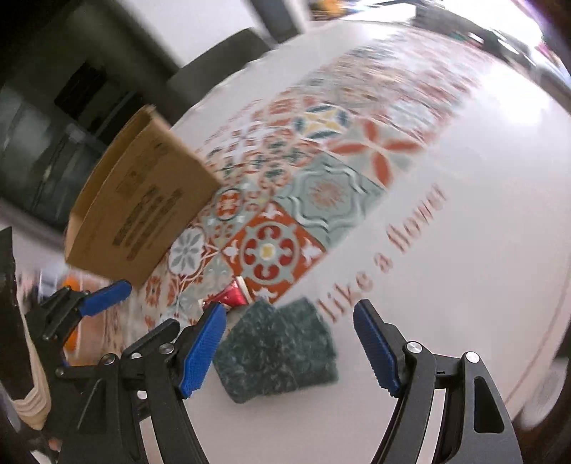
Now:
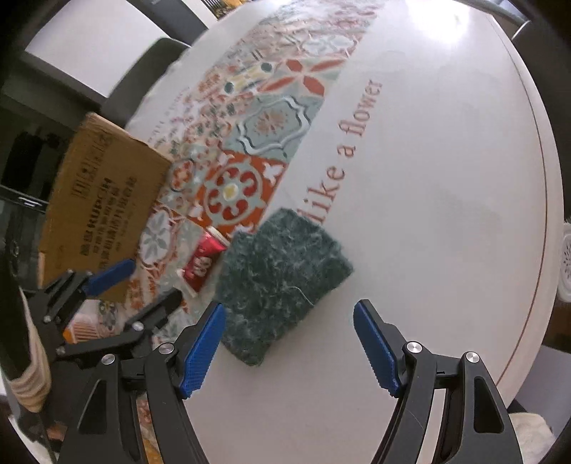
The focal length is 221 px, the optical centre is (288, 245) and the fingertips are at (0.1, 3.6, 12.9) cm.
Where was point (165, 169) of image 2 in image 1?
[213, 189]
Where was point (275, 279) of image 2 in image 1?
[278, 359]
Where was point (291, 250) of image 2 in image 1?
[299, 342]
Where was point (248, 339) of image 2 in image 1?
[240, 386]
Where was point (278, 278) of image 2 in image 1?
[280, 359]
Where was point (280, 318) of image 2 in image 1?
[271, 385]
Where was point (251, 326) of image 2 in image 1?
[246, 378]
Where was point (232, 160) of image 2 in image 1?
[279, 218]
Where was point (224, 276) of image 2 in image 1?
[238, 331]
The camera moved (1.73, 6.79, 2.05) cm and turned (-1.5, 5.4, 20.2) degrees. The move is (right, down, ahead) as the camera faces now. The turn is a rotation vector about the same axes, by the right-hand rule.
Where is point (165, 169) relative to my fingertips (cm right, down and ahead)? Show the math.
Same point in image 1: (213, 189)
Lens distortion: too large to triangulate
Depth: about 26.7 cm
Right of the camera: about -17.7 cm
Down from the camera: about -11.1 cm
From the fingertips = (right, down, depth) - fingertips = (-17.7, -11.1, 26.7) - (0.1, 3.6, 12.9) = (-17.8, -14.7, 13.8) cm
If I closed now, would that point be between the fingertips? no
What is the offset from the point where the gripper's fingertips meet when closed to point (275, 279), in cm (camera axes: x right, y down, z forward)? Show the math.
Same point in image 1: (278, 359)
Lens distortion: too large to triangulate
Depth: about 15.2 cm
Right of the camera = (x - centre x) * depth / focal length = (275 - 288) * 15.2 / 221 = -0.9 cm
Down from the camera = (y - centre y) * depth / focal length = (279 - 245) * 15.2 / 221 = 2.3 cm
From the fingertips = (right, down, depth) - fingertips = (-0.9, 2.3, 15.2) - (0.1, 3.6, 12.9) = (-1.0, -1.3, 2.3) cm
If I closed now, would that point be between the fingertips? no
